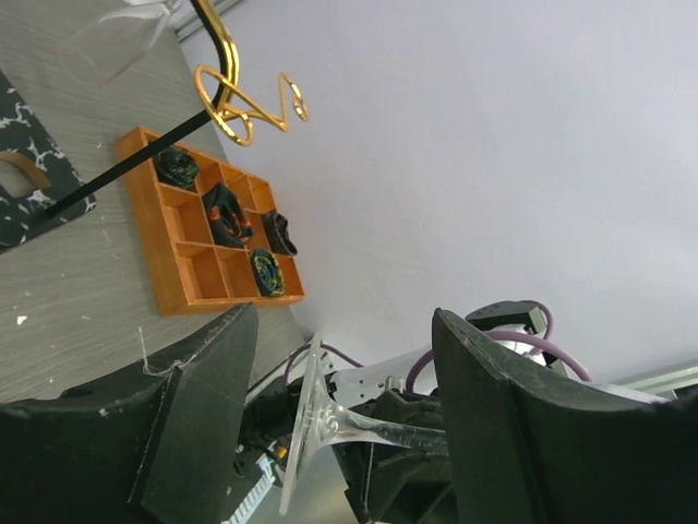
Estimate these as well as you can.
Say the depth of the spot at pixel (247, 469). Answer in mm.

576mm

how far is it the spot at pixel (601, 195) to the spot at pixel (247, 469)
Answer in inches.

28.5in

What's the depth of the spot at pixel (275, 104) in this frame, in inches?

34.9in

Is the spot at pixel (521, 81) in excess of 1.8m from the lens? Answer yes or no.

no

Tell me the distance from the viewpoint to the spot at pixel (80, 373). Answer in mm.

423mm

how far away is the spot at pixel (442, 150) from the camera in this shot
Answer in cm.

80.5cm

